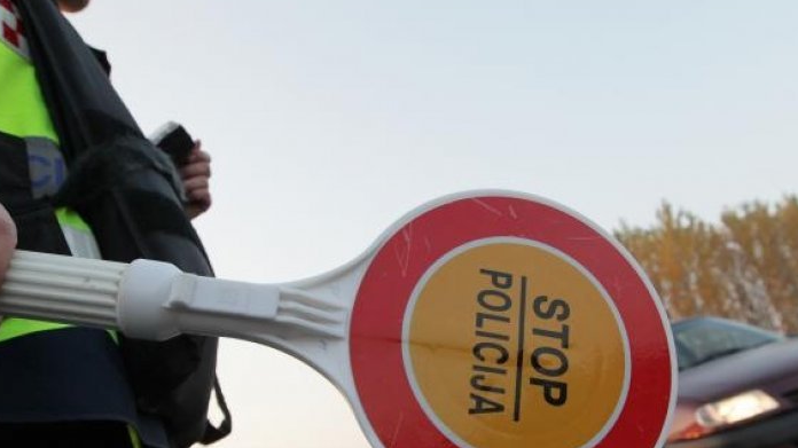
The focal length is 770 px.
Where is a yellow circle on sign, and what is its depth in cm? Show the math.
Location: (515, 353)
Edges: (439, 261), (593, 445)
Size in the image = sqrt((593 - 439)^2 + (445 - 261)^2) = 240 px
True size: about 11.4 cm
Distance from the camera = focal length * true size / size in the image = 770 * 11.4 / 240 = 36.6 cm
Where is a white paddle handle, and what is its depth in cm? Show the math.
Location: (158, 299)
Edges: (4, 285), (344, 320)
Size in the image = sqrt((344 - 4)^2 + (320 - 285)^2) = 342 px
True size: about 13.4 cm
Distance from the camera = focal length * true size / size in the image = 770 * 13.4 / 342 = 30.2 cm
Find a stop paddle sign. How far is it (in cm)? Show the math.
Location: (441, 346)
Edges: (12, 266), (671, 392)
Size in the image = sqrt((671 - 12)^2 + (392 - 266)^2) = 671 px
True size: about 31.5 cm
Distance from the camera = focal length * true size / size in the image = 770 * 31.5 / 671 = 36.1 cm
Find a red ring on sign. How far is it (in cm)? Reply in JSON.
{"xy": [425, 437], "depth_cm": 34.9}
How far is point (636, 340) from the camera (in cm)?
39.2
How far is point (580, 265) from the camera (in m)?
0.392
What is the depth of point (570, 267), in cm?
39.0
